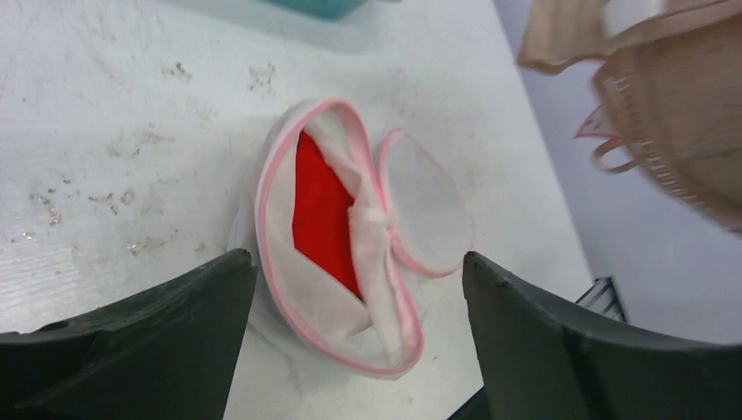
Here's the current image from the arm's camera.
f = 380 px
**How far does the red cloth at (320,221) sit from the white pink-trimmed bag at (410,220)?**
~15.3 cm.

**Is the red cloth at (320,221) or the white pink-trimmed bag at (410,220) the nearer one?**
The red cloth.

